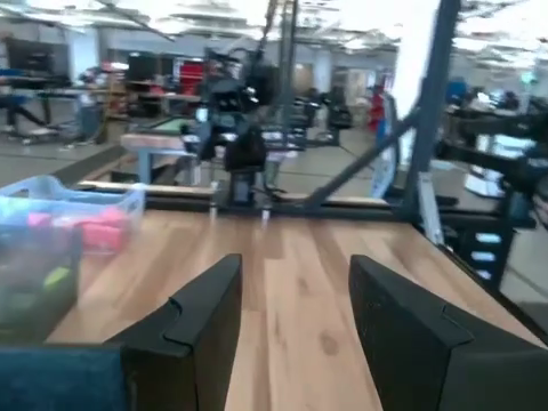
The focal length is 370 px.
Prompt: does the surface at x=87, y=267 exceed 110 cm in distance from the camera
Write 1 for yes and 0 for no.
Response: 0

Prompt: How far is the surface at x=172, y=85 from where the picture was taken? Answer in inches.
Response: 169.6 in.

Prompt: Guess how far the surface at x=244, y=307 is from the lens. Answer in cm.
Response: 45.2 cm.

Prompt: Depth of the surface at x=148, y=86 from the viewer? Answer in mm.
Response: 4302 mm.

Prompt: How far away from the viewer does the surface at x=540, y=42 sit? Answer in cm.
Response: 379.5 cm.

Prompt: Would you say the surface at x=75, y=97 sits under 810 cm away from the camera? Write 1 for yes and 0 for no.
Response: 1

